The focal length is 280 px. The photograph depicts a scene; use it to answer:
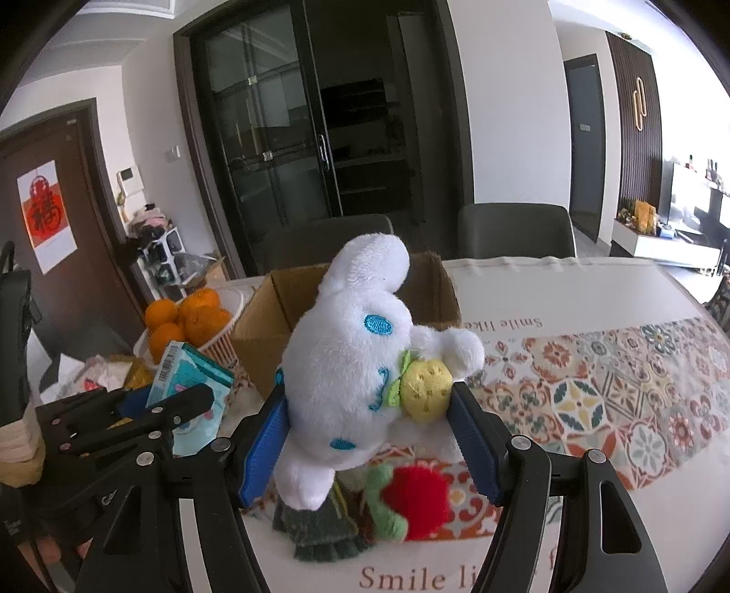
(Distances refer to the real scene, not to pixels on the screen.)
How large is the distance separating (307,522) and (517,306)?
1.570 ft

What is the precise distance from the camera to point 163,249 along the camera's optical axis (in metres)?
1.423

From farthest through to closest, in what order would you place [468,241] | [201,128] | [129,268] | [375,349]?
[129,268]
[201,128]
[468,241]
[375,349]

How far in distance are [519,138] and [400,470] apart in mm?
1504

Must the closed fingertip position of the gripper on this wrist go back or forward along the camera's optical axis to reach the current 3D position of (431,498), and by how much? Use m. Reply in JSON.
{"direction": "forward", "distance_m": 0.069}

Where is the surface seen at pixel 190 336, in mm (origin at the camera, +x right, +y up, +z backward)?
(-291, -37, -391)

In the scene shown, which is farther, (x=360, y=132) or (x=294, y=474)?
(x=360, y=132)

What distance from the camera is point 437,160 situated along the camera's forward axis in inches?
54.97

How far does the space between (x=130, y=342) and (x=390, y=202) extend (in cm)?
211.7

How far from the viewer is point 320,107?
1.167 m

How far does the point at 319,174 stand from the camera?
1.410 metres

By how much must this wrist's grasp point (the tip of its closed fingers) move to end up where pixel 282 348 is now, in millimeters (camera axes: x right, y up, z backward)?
(-86, 3, -135)

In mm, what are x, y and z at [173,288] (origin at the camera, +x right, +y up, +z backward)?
(-1343, 177, -1590)

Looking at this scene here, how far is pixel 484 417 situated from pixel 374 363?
0.043 meters

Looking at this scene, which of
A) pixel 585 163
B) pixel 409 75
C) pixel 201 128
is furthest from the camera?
pixel 585 163

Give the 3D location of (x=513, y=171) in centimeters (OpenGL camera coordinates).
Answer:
(73.9, 73.0, -116.5)

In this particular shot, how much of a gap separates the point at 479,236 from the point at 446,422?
67.5 centimetres

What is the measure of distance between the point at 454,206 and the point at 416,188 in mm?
252

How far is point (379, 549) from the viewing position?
20.3cm

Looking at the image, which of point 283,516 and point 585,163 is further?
point 585,163

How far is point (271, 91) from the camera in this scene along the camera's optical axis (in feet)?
3.679

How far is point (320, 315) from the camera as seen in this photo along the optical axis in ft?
0.355

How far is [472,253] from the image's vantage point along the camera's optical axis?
0.686 meters

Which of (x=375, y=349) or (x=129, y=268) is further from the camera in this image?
(x=129, y=268)

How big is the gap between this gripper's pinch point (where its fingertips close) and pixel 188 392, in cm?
10.8

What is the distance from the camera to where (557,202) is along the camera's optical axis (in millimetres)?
1210

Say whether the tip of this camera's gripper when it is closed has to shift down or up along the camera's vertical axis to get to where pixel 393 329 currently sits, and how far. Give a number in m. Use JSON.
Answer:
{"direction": "up", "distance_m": 0.031}
